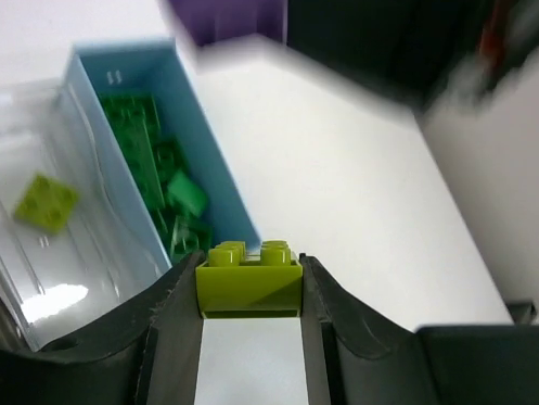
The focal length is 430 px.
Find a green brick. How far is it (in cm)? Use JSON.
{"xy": [46, 205], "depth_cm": 28.1}
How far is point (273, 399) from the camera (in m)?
0.363
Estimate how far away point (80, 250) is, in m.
0.306
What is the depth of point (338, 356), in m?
0.068
